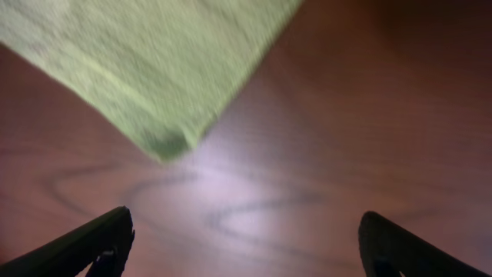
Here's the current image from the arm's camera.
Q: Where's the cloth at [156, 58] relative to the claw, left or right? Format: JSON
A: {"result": "left"}
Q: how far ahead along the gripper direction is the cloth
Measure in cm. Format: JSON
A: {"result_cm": 14.7}
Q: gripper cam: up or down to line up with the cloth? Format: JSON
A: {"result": "up"}
